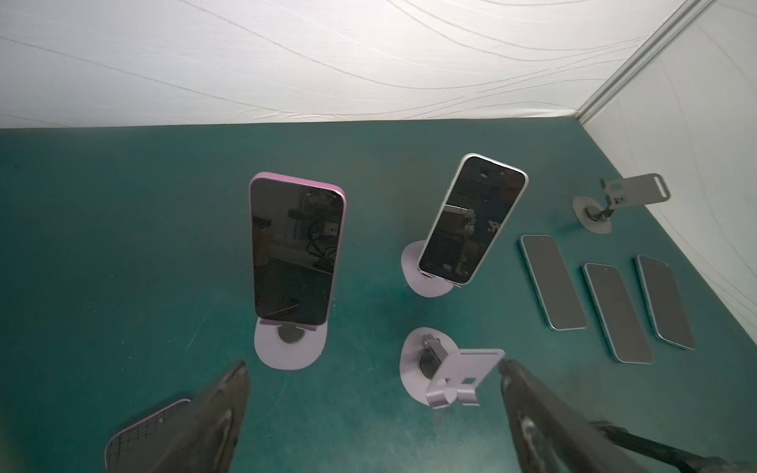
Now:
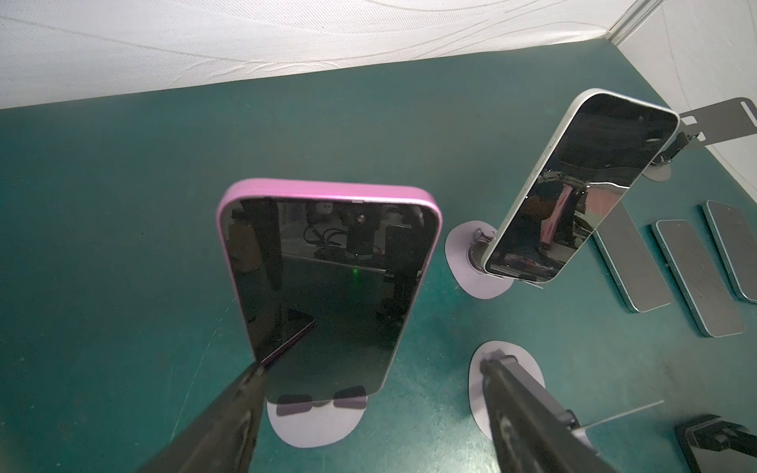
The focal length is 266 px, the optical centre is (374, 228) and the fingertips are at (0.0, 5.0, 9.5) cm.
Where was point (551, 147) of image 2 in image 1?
[451, 185]
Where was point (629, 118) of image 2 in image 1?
[494, 173]
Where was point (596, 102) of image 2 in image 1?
[473, 161]
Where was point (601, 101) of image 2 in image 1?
[476, 161]
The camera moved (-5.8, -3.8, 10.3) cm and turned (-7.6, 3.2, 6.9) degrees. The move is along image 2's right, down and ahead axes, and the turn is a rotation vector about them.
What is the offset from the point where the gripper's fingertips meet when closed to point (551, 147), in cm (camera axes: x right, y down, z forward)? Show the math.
Same point in image 1: (451, 185)
Lens distortion: small
Corrected for the turn = (451, 185) rotated by (7.6, -3.2, -6.9) degrees = (429, 140)
Shift in x = 429 - 551 = -122 px
Pixels from centre = 429 - 374 = 55 px
Depth = (focal length × move right - pixels from centre × move ahead) / shift = (266 × (-5.8) - 55 × 10.3) / (-122) = (-1542.8 - 566.5) / (-122) = -2109.3 / (-122) = 17.3 cm
Right of the camera ≈ 11.6 cm
Down from the camera ≈ -4.9 cm
From the fingertips = (right, down, depth) - fingertips = (11.6, -4.9, 17.3) - (0.0, 5.0, 9.5) = (11.6, -9.9, 7.8) cm
Is that point where the fingertips would close? no
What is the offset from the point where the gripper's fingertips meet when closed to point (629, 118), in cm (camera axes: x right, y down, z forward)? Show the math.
Same point in image 1: (494, 173)
Lens distortion: small
Corrected for the turn = (494, 173) rotated by (7.6, -3.2, -6.9) degrees = (471, 123)
Shift in x = 471 - 629 = -158 px
Pixels from centre = 471 - 374 = 97 px
Depth = (focal length × move right - pixels from centre × move ahead) / shift = (266 × (-5.8) - 97 × 10.3) / (-158) = (-1542.8 - 999.1) / (-158) = -2541.9 / (-158) = 16.1 cm
Right of the camera ≈ 15.5 cm
Down from the camera ≈ -6.2 cm
From the fingertips = (right, down, depth) - fingertips = (15.5, -6.2, 16.1) - (0.0, 5.0, 9.5) = (15.5, -11.2, 6.6) cm
Is that point where the fingertips would close? no
